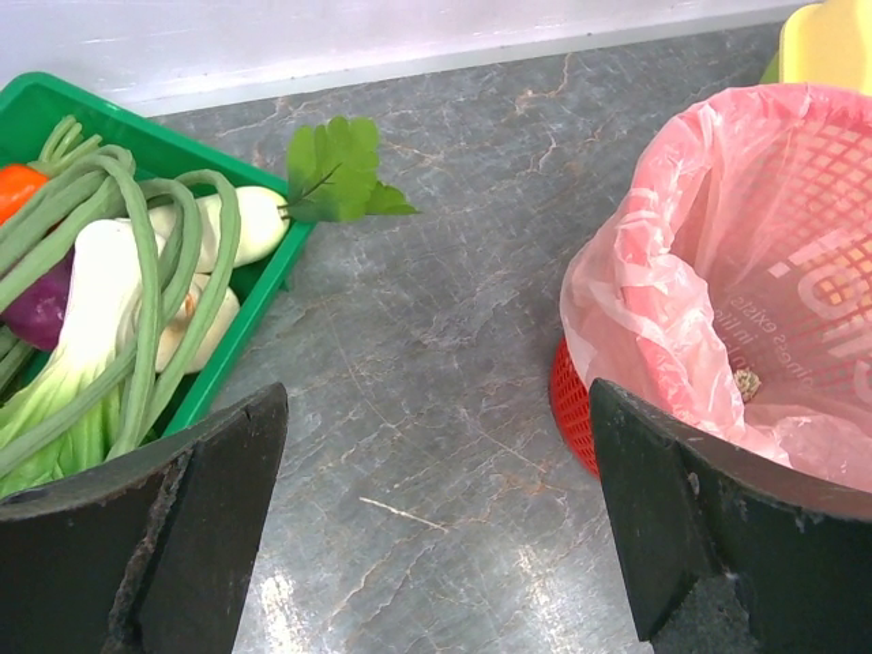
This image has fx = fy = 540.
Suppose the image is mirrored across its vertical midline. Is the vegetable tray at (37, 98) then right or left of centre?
Right
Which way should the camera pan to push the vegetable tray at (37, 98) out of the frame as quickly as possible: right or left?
Right
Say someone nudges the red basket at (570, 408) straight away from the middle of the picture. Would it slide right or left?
Right
